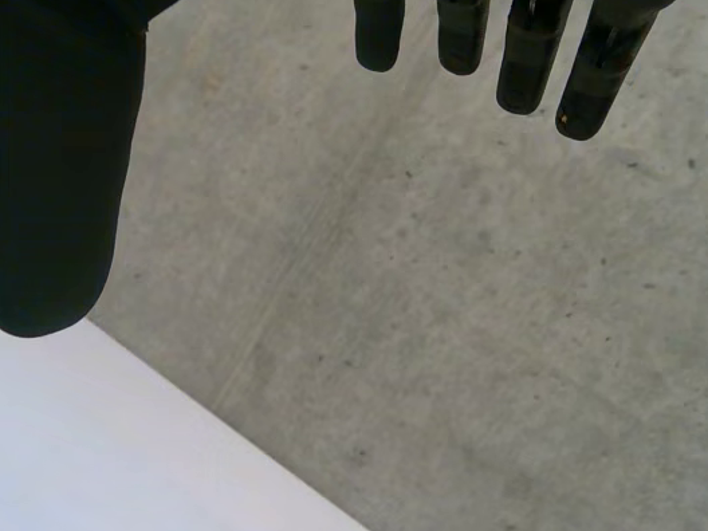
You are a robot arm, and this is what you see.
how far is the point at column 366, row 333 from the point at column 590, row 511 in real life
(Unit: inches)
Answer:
approx. 13.4 inches
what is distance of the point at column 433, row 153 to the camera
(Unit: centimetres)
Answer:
approx. 69.0 centimetres
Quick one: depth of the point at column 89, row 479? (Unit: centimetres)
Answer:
approx. 49.9 centimetres
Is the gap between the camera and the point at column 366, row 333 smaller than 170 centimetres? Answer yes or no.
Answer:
yes
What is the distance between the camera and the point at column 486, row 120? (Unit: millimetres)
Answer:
approx. 674 millimetres
